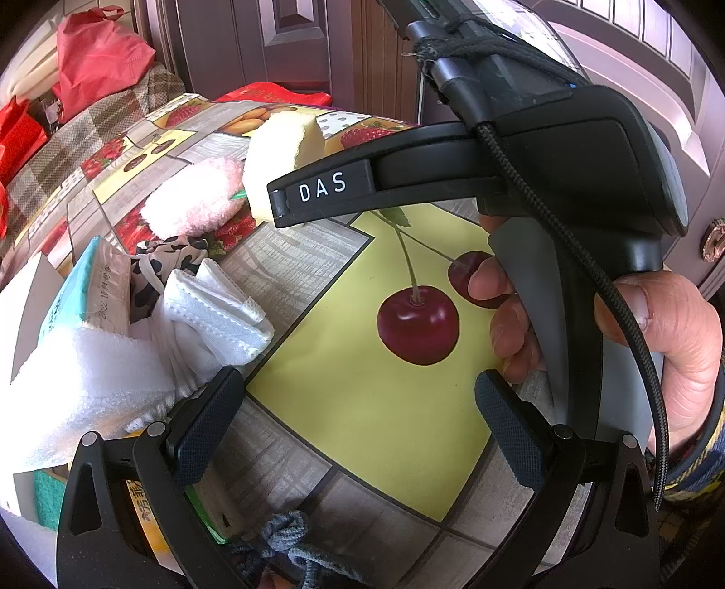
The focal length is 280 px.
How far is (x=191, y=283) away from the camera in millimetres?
87

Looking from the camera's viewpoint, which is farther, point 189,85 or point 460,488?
point 189,85

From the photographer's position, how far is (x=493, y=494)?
82mm

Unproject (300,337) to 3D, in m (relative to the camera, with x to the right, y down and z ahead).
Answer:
(-0.027, 0.019, 0.124)

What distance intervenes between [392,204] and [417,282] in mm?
75

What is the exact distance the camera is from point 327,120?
24.8 cm

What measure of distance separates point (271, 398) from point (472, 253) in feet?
0.428

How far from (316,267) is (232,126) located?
26.3cm

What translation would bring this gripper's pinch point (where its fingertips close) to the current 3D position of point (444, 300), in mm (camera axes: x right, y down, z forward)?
(42, -33, 3)

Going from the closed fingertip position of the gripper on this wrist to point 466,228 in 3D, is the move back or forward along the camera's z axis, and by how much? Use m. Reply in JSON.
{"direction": "forward", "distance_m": 0.033}

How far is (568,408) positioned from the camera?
7.7cm

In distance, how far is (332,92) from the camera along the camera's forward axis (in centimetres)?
52.6

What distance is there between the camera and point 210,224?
0.150m

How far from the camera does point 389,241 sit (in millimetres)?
156

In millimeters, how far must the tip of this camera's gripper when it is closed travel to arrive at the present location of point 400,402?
30

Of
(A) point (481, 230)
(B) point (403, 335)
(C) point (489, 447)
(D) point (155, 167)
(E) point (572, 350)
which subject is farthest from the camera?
(D) point (155, 167)

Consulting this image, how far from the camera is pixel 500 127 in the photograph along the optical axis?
0.046m

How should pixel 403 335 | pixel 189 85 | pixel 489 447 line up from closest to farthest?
pixel 489 447
pixel 403 335
pixel 189 85

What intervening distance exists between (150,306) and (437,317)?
13.3 centimetres

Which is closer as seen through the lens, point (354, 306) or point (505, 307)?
point (505, 307)

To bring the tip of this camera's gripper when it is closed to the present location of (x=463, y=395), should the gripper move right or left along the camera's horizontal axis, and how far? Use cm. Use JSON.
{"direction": "right", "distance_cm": 4.4}

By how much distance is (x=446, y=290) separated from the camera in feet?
0.450

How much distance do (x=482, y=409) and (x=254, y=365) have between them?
0.099m

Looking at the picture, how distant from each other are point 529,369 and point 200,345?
13.3cm

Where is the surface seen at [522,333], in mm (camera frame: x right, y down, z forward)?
(63, 14, 94)

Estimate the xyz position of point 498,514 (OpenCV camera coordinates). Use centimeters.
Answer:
(5.6, 8.8, 7.6)

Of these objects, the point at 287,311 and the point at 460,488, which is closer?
the point at 460,488
